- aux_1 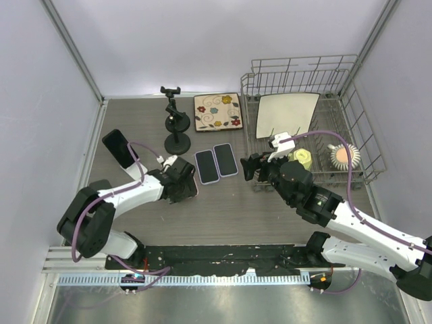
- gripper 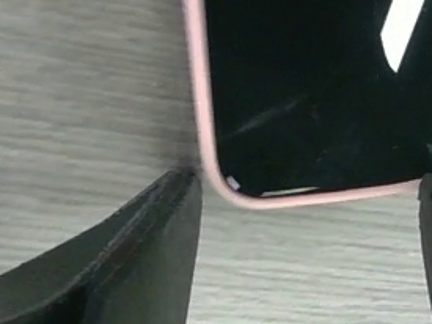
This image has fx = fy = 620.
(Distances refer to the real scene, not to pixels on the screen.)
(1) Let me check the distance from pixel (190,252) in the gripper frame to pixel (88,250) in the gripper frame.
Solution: around 0.045 m
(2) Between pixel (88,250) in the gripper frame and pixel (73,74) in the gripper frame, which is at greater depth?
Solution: pixel (73,74) in the gripper frame
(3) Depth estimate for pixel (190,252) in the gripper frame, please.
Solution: around 0.142 m
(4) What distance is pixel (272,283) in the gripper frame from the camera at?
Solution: around 0.173 m
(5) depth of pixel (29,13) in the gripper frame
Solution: around 0.132 m
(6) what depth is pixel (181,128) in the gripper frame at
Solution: around 0.147 m
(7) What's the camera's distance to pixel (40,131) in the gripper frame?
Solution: around 0.146 m
